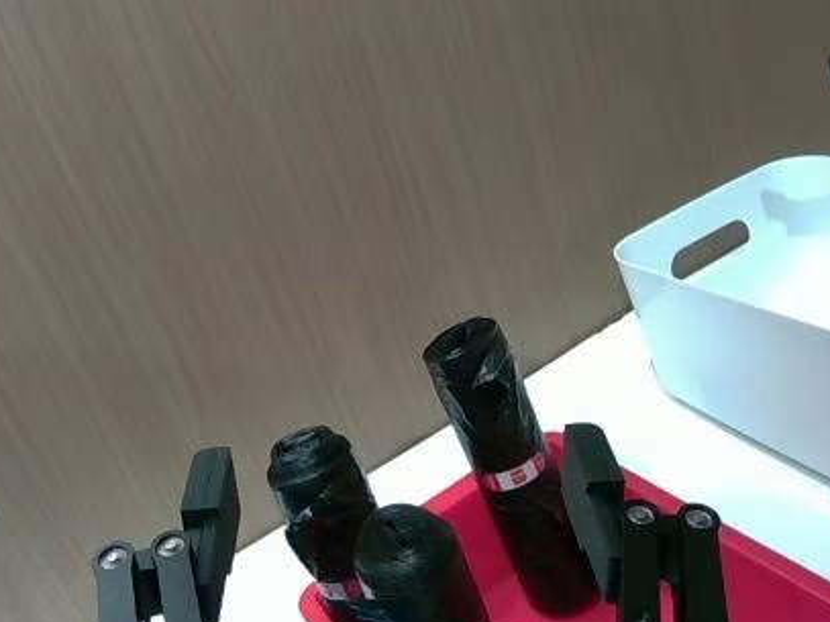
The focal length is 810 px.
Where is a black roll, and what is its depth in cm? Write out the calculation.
Position in the image: (470, 357)
Endpoints: (455, 325), (571, 608)
Size in pixels = sqrt((571 - 455)^2 + (608 - 325)^2) = 306 px
Physical size: about 16.1 cm
Distance from the camera = focal length * physical size / size in pixels = 810 * 16.1 / 306 = 42.6 cm
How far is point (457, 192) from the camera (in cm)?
61.7
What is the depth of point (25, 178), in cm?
48.1
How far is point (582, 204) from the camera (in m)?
0.67
